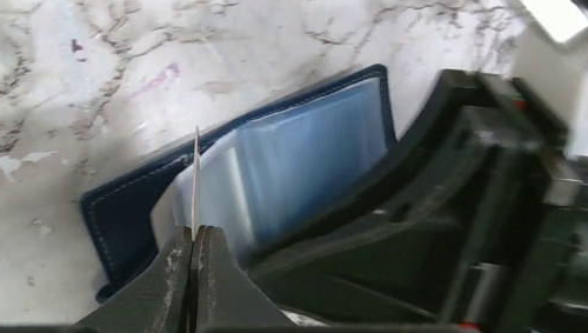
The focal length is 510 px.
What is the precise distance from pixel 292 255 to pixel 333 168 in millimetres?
62

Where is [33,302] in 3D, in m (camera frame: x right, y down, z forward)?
(-0.095, 0.050, 0.174)

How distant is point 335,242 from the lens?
0.198 m

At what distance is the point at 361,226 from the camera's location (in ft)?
0.637

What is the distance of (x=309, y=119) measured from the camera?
0.242 metres

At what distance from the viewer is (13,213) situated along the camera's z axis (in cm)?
16.3

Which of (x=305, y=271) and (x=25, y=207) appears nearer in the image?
(x=25, y=207)

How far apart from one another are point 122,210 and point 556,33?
15.7 centimetres

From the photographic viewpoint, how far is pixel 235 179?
22.0 cm

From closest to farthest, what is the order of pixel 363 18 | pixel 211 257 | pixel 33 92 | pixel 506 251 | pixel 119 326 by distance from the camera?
pixel 119 326
pixel 211 257
pixel 33 92
pixel 506 251
pixel 363 18

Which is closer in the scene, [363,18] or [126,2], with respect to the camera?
[126,2]

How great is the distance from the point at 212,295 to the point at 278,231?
5.84 inches

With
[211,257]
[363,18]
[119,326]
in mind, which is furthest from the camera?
[363,18]

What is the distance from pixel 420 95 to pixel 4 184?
23.1cm

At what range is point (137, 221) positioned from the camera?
0.633 feet

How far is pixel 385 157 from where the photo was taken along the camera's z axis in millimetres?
220

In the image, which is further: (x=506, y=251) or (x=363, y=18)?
(x=363, y=18)

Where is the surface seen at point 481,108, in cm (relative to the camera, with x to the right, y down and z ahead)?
(6.0, -1.9, 17.4)

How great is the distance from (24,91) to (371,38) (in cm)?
17.4

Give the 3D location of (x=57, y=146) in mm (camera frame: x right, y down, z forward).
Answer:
(-83, -7, 169)

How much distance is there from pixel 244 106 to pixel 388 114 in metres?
0.096

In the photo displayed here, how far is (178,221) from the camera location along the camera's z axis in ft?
0.665

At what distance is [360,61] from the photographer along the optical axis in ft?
0.876
